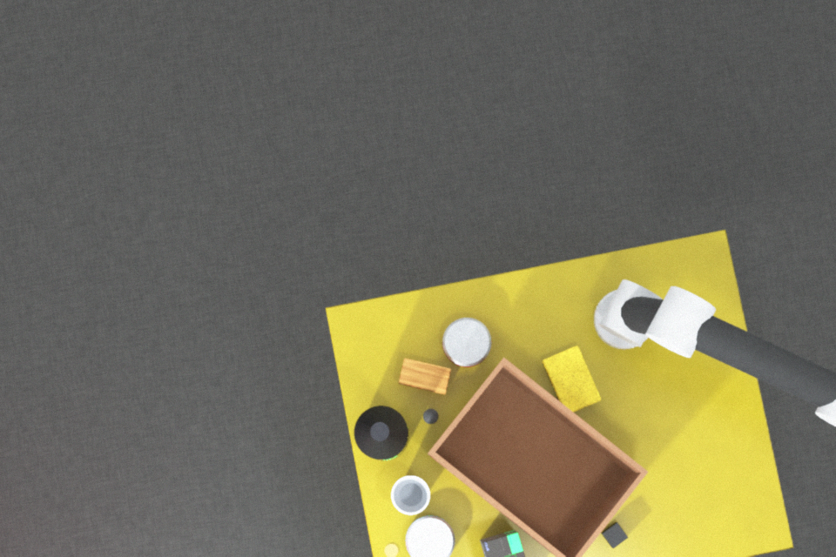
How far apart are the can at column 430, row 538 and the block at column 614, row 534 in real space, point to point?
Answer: approximately 32 cm
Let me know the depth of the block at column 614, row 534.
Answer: approximately 334 cm
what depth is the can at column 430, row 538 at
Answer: approximately 334 cm
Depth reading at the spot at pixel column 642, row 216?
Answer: approximately 418 cm
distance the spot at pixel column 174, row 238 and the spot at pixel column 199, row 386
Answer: approximately 32 cm
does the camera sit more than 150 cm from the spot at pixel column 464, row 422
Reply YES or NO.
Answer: YES
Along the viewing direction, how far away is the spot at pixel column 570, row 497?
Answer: approximately 337 cm
